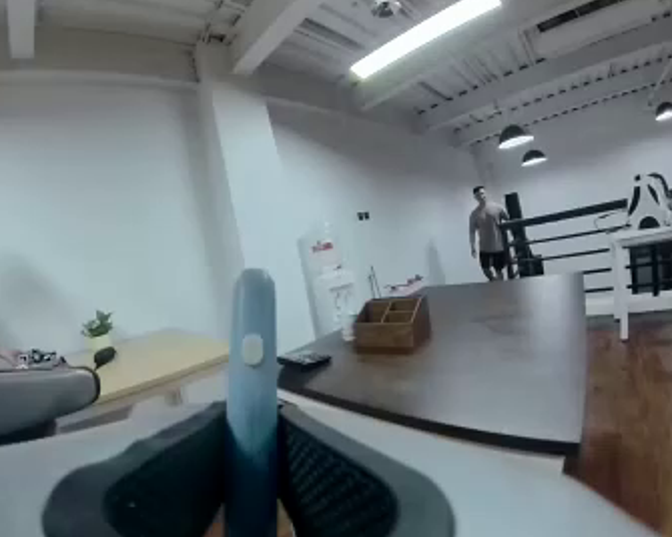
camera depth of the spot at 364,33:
240 centimeters
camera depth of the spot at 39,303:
115 centimeters
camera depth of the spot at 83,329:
132 centimeters
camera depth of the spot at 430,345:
84 centimeters
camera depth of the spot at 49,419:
10 centimeters
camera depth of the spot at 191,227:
190 centimeters
